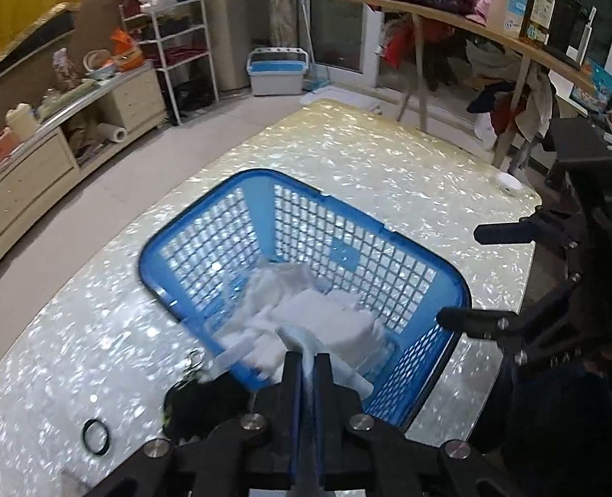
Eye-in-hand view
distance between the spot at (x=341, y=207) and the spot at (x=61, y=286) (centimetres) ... 116
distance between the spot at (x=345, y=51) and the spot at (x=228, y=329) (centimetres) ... 209
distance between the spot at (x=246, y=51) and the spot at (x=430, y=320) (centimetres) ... 198
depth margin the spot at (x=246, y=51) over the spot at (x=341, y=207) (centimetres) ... 136
